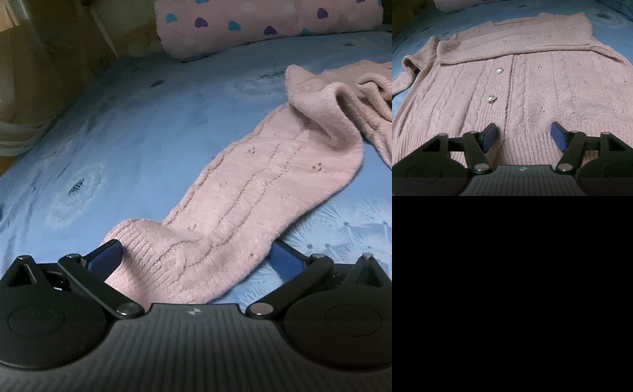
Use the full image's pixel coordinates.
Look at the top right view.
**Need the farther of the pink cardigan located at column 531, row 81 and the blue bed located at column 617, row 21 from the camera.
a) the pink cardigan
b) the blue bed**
b

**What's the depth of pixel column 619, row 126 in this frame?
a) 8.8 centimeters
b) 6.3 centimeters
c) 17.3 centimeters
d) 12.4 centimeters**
d

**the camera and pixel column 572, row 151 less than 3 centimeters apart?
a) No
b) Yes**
a

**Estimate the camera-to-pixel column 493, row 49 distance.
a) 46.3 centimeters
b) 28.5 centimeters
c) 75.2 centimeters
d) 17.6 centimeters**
b

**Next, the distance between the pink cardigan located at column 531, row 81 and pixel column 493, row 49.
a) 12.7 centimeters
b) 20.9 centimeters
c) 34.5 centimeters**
a

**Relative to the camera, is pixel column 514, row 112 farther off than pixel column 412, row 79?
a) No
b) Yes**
a

